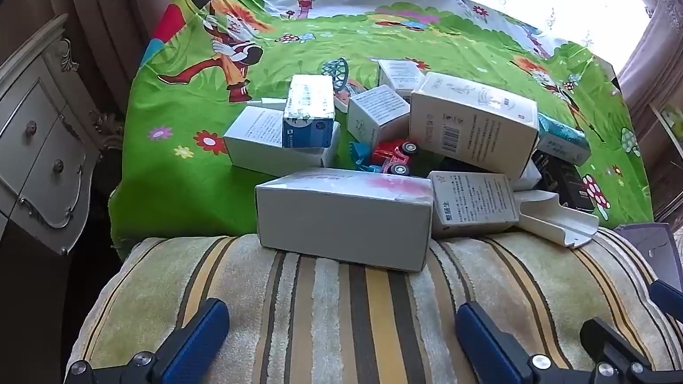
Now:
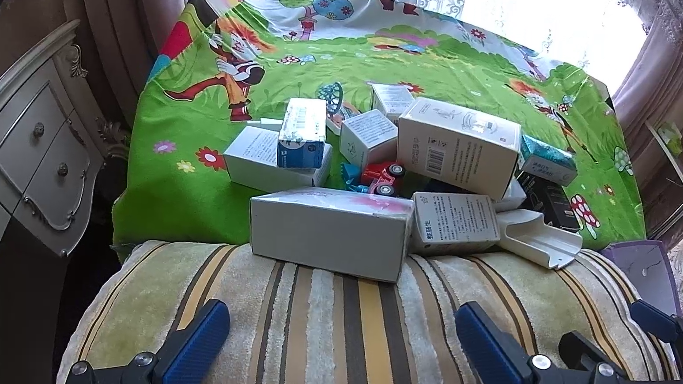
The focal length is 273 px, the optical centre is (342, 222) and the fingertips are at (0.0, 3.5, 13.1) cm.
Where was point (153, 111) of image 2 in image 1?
[147, 97]
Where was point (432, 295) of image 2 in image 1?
[444, 284]
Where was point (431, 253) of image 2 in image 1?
[446, 235]
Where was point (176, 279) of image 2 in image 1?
[173, 279]
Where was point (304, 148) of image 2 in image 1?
[312, 126]
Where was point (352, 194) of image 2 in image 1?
[364, 175]
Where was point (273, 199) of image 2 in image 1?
[281, 185]
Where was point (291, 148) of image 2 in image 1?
[298, 126]
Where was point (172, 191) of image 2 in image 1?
[170, 180]
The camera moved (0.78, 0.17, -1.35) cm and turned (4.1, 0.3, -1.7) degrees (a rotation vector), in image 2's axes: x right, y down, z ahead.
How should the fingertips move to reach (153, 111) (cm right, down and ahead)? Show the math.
Same point in image 1: (147, 97)
Lens distortion: too large to triangulate
Depth ~ 22.1 cm
Right of the camera ~ -20.1 cm
Down from the camera ~ -11.8 cm
From the fingertips = (right, down, depth) - fingertips = (-20.1, -11.8, 22.1) - (0.0, 3.5, 13.1) = (-20.1, -15.3, 9.0) cm
Would the fingertips close on that exact spot? no
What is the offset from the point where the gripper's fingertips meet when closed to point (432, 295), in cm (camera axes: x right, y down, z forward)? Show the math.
Same point in image 1: (444, 284)
Lens distortion: too large to triangulate
Depth ~ 12.9 cm
Right of the camera ~ 4.5 cm
Down from the camera ~ 3.7 cm
From the fingertips = (right, down, depth) - fingertips = (4.5, 3.7, 12.9) - (0.0, 3.5, 13.1) = (4.5, 0.2, -0.2) cm
Would the fingertips close on that exact spot? maybe
